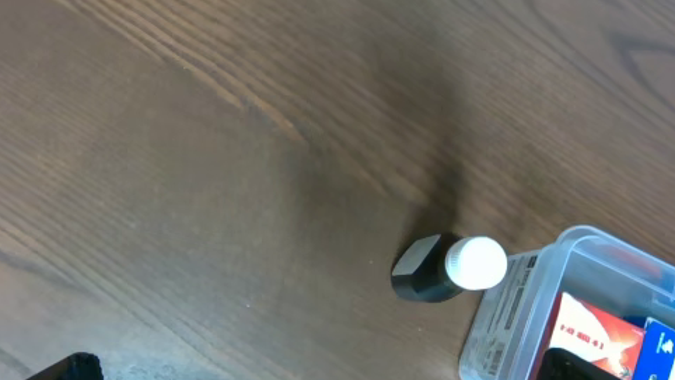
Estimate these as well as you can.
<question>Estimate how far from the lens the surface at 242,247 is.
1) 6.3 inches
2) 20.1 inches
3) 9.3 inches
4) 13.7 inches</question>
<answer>4) 13.7 inches</answer>
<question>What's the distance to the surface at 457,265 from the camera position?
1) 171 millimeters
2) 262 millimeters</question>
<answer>2) 262 millimeters</answer>
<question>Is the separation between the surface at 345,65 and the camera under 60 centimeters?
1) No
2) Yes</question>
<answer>2) Yes</answer>
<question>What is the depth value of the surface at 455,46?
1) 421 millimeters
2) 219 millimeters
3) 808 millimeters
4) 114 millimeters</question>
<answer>1) 421 millimeters</answer>
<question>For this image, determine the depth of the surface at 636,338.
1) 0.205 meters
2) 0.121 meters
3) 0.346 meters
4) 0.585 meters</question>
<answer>3) 0.346 meters</answer>
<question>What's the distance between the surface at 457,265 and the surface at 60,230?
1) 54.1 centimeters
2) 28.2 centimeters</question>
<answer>2) 28.2 centimeters</answer>
